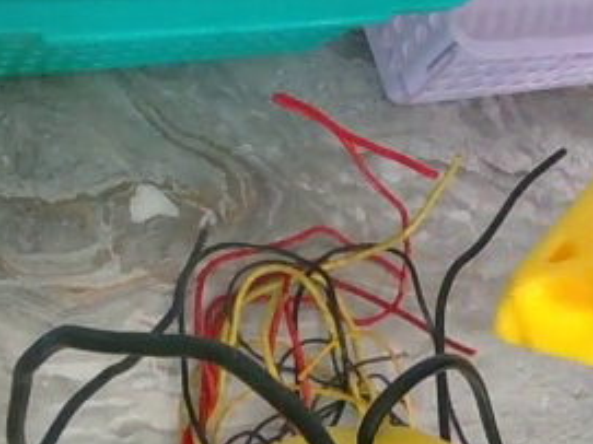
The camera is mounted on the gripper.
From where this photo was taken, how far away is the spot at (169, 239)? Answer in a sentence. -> It's roughly 38.9cm from the lens.
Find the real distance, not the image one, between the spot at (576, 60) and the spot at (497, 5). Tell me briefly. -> About 7.8cm apart.
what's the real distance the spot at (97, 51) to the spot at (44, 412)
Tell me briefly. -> Roughly 14.6cm.
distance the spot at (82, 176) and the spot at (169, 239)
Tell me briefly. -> roughly 4.7cm
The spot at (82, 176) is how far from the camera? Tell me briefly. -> 38.4cm from the camera.
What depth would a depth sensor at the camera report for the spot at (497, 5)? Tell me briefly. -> Maybe 51.4cm.
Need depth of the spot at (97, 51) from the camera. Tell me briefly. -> Maybe 35.8cm.
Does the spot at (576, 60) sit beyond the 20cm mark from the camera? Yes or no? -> yes
